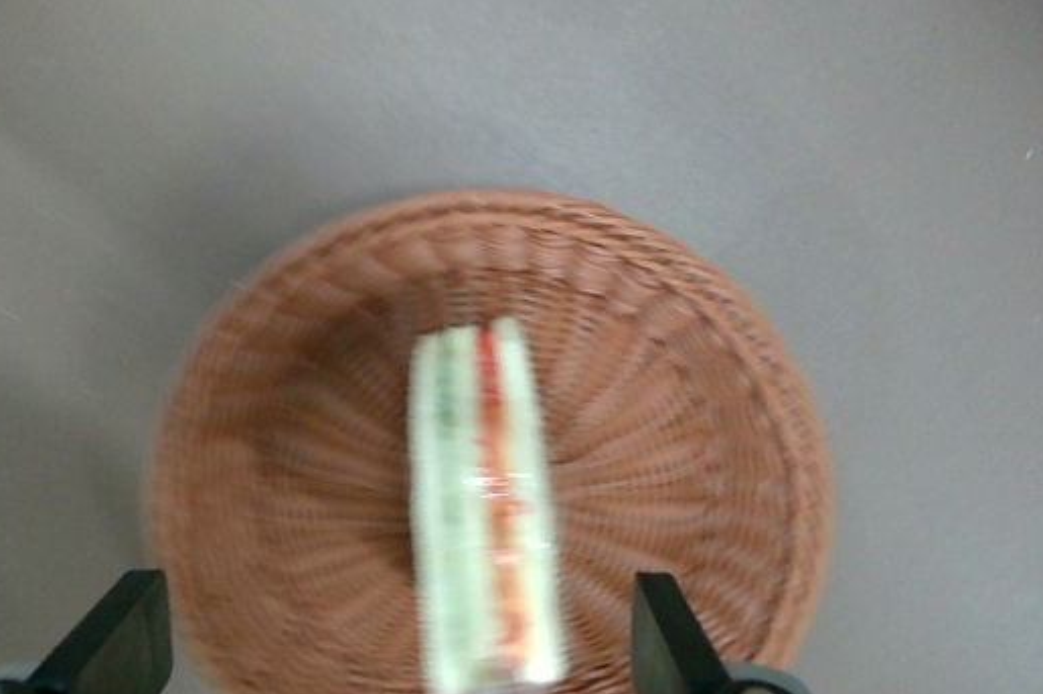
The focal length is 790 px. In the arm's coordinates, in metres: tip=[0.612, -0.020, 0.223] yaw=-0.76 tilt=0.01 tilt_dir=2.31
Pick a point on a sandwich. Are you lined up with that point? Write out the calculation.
Sandwich: at (480, 514)
Spot straight below the gripper: (436, 393)
Offset right in the picture ≈ 0.017 m
Offset up in the picture ≈ -0.037 m
Picture right, in the arm's axes = (cos(yaw), sin(yaw)) = (cos(-0.76), sin(-0.76)) = (0.725, -0.689)
Picture up, in the arm's axes = (-sin(yaw), cos(yaw)) = (0.689, 0.725)
Move = offset right × picture right + offset up × picture up = 0.017 × (0.725, -0.689) + (-0.037) × (0.689, 0.725) = (-0.013, -0.039) m
New position = tip + move = (0.612, -0.020) + (-0.013, -0.039) = (0.599, -0.059) m
Distance to move = √((-0.013)² + (-0.039)²) = 0.041 m
Lined up (within 0.02 m)? 0.041 ≥ 0.02, so no
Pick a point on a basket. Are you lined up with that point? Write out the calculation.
Basket: at (663, 363)
Spot straight below the gripper: (436, 393)
Offset right in the picture ≈ 0.104 m
Offset up in the picture ≈ 0.004 m
Picture right, in the arm's axes = (cos(yaw), sin(yaw)) = (cos(-0.76), sin(-0.76)) = (0.725, -0.689)
Picture up, in the arm's axes = (-sin(yaw), cos(yaw)) = (0.689, 0.725)
Move = offset right × picture right + offset up × picture up = 0.104 × (0.725, -0.689) + 0.004 × (0.689, 0.725) = (0.078, -0.069) m
New position = tip + move = (0.612, -0.020) + (0.078, -0.069) = (0.690, -0.089) m
Distance to move = √(0.078² + (-0.069)²) = 0.104 m
Lined up (within 0.02 m)? 0.104 ≥ 0.02, so no
